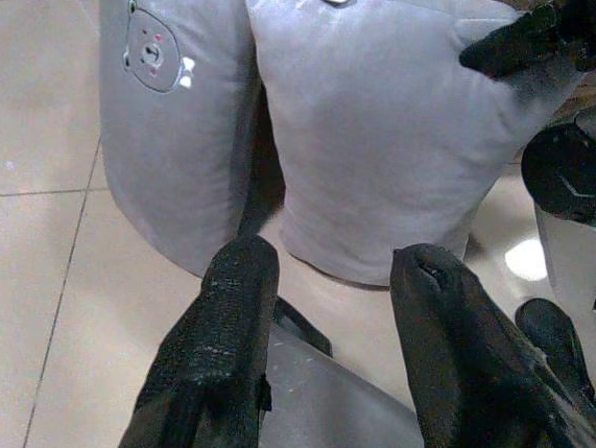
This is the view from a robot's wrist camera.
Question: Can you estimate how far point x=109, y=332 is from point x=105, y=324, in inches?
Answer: I'd say 0.6 inches.

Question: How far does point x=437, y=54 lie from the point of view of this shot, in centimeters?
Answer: Somewhere near 30.5 centimeters.

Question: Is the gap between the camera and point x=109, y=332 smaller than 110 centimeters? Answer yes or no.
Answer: Yes.

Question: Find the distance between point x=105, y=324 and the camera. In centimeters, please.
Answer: Close to 62.7 centimeters.

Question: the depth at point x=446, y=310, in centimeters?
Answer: Looks like 7.1 centimeters.

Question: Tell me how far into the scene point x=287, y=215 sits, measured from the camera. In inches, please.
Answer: Approximately 22.1 inches.

